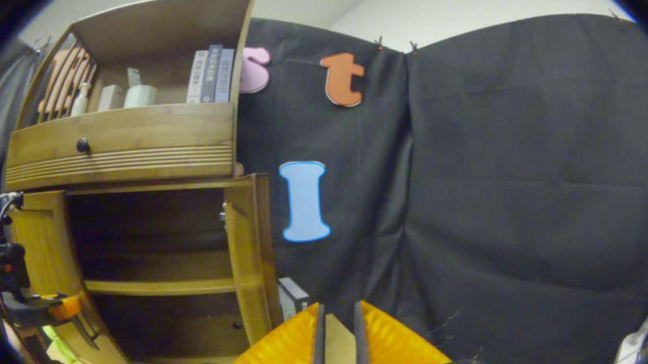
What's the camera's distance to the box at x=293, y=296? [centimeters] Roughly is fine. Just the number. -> 57
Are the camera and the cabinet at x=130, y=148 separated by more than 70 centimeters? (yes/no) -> No.
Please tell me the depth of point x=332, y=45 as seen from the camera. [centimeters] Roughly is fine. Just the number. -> 97
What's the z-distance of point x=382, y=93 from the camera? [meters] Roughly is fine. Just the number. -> 1.01
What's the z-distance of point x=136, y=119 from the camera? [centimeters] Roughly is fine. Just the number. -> 33
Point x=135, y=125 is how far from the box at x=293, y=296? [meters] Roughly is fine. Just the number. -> 0.56
